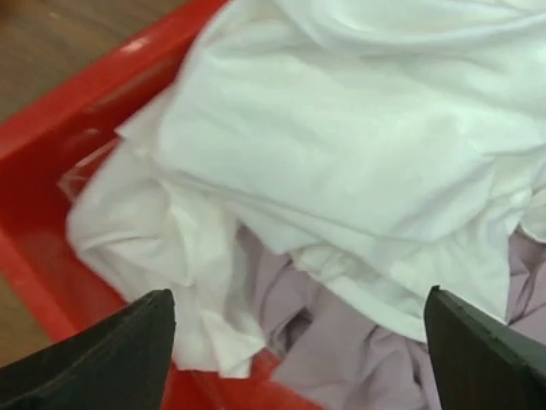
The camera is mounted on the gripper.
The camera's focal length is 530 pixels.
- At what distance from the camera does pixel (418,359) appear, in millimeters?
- about 254 mm
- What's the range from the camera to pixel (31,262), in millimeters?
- about 241 mm
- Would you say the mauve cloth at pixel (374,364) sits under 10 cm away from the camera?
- no
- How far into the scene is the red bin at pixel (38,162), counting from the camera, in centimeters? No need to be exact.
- about 26 cm
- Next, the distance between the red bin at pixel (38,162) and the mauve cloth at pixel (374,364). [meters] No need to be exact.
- about 0.19 m
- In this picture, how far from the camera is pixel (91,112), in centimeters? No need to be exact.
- about 25 cm
